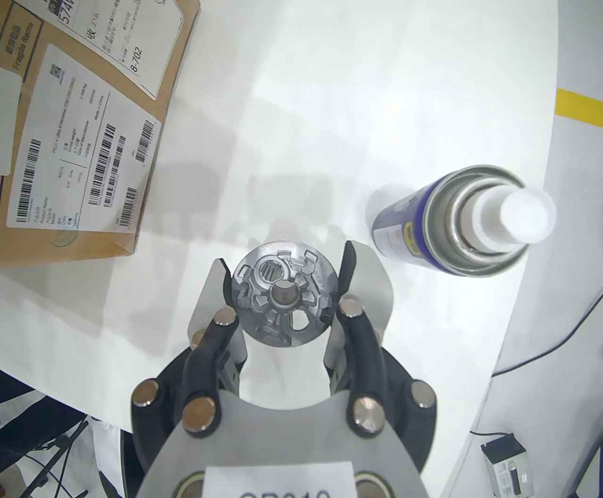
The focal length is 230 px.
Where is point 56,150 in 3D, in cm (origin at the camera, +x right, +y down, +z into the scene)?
(-14.0, -6.3, 12.6)

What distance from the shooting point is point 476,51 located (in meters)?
0.15

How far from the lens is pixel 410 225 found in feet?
0.33

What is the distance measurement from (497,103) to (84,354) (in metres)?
0.45

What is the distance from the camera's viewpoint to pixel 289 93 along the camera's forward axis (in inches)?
6.98

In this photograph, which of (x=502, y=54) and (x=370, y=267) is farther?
(x=502, y=54)

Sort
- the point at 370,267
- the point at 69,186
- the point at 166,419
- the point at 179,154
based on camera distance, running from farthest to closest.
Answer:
the point at 179,154, the point at 69,186, the point at 370,267, the point at 166,419

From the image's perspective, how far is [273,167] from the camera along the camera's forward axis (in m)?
0.19

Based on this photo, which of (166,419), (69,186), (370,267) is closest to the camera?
(166,419)

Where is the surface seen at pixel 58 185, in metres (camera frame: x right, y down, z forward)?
(-0.146, -0.044, 0.134)

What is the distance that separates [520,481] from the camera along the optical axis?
0.70 m

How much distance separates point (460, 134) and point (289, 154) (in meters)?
0.13

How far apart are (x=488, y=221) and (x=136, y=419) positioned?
4.83 inches

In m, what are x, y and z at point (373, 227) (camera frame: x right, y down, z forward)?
(0.062, -0.020, 0.174)

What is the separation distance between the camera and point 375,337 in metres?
0.08

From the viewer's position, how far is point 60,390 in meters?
0.25

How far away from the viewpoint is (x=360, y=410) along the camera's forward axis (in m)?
0.06

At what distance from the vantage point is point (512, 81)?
0.15m

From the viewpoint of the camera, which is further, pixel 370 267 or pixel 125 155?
pixel 125 155

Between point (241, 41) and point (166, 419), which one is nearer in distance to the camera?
point (166, 419)

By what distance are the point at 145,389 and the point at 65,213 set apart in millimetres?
147

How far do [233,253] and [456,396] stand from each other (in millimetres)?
220

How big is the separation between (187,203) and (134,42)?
0.391 feet
